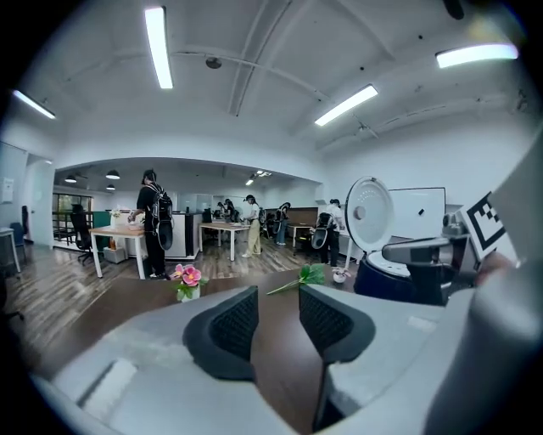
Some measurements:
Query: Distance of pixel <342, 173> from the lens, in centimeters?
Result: 298.4 cm
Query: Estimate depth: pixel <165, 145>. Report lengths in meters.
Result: 1.914 m
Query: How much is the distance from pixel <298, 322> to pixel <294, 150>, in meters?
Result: 3.515 m
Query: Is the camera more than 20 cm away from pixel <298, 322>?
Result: yes
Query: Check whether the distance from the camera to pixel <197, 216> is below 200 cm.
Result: no
